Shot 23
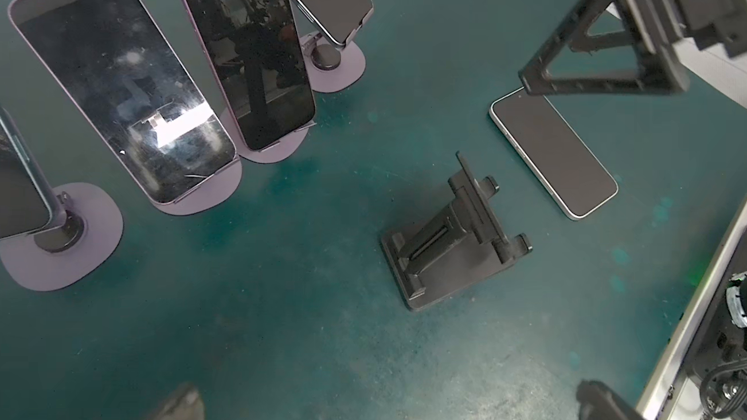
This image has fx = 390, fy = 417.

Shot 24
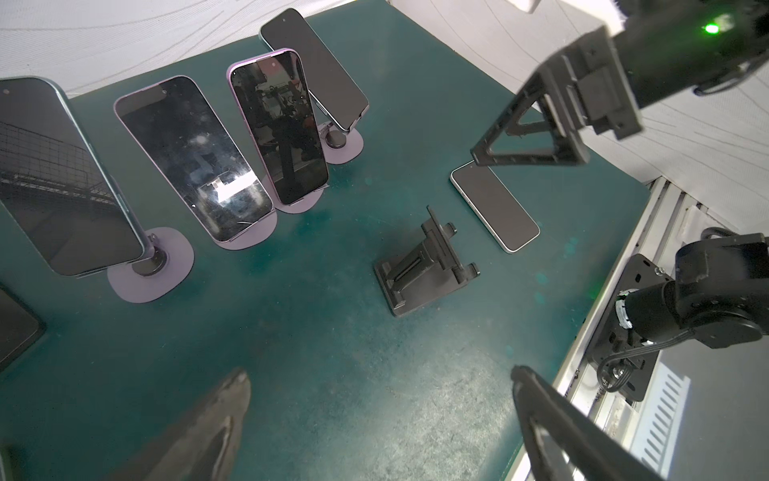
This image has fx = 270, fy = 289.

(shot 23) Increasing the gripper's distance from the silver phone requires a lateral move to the left.
